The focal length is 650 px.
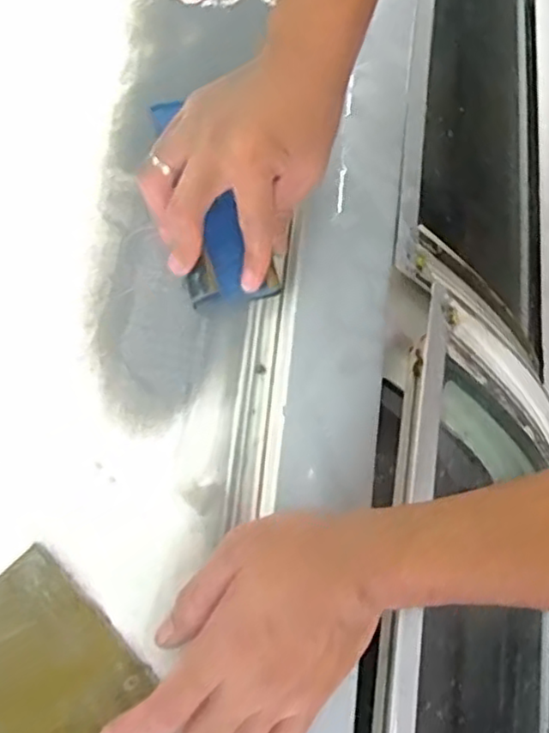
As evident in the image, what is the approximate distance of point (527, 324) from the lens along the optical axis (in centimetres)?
76.0

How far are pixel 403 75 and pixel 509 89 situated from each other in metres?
0.47

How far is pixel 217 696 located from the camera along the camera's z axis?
36.4 cm

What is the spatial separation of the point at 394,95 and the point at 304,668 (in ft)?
1.32

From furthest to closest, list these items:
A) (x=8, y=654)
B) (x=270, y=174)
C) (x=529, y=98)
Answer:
(x=529, y=98) > (x=8, y=654) > (x=270, y=174)

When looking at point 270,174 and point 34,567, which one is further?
point 34,567

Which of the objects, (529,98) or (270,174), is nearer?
(270,174)

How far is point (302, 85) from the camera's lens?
36.6 cm

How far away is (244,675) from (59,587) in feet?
0.40

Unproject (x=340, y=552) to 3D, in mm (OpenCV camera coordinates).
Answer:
(39, 95, 365)

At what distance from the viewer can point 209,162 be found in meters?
0.37

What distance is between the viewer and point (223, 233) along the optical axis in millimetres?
413

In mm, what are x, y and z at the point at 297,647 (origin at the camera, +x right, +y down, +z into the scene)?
(17, 141, 370)

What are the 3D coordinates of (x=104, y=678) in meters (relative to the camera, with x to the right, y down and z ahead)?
(-0.084, 0.162, 0.412)

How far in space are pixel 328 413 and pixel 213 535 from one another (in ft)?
0.33

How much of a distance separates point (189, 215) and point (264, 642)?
23.0 centimetres

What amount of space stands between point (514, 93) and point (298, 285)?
640mm

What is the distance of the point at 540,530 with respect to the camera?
287mm

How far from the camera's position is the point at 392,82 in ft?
1.62

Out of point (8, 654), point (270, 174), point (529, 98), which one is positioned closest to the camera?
point (270, 174)

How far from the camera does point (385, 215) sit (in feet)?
1.52

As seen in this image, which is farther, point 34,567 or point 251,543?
point 34,567

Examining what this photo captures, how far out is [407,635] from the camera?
1.431 feet
